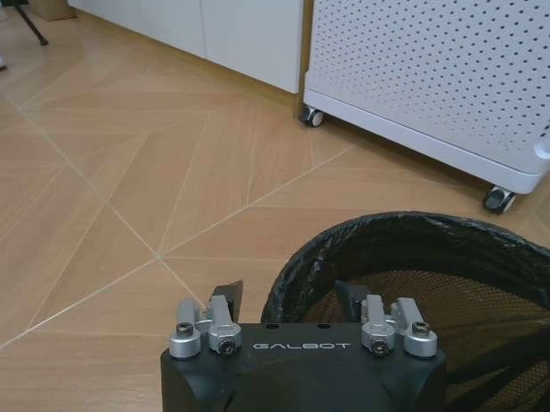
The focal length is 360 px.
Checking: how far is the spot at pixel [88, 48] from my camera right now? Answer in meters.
About 1.444 meters.
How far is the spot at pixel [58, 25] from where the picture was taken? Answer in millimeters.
About 1724 millimeters.
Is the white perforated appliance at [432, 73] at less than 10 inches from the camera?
Nope.
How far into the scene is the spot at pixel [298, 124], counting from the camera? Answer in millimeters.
About 967 millimeters.
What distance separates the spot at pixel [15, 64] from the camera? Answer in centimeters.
About 128.5 centimeters.
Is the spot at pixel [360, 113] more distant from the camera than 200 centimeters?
Nope.
